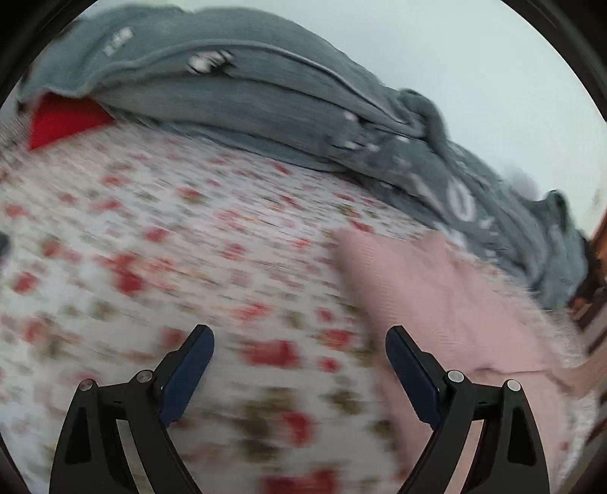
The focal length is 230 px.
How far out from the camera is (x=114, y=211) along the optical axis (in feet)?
0.492

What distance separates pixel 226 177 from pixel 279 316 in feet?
0.636

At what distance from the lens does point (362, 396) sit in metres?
0.119

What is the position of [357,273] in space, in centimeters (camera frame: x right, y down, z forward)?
(4.5, 0.7, 17.8)

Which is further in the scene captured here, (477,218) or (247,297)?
(477,218)

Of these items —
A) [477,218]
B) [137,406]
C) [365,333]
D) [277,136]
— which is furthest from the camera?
[477,218]

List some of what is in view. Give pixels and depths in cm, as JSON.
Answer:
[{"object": "pale pink ribbed garment", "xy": [448, 304], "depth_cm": 20.6}, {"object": "grey quilt", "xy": [247, 91], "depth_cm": 27.5}, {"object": "floral bedsheet", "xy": [170, 236], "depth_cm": 15.6}]

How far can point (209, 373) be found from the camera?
98 millimetres

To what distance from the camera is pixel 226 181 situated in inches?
9.77

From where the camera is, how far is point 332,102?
0.298 m

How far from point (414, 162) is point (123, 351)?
17.07 inches

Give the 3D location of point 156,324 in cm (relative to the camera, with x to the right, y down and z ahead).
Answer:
(-7.6, 3.2, 10.4)

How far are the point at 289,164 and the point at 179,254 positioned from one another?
28.4 cm

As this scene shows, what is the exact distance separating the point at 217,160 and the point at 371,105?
27.2 centimetres

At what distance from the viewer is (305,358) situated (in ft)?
0.411

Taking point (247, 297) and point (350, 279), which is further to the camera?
point (350, 279)

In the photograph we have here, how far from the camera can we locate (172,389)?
2.51 inches

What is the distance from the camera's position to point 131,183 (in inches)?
7.31
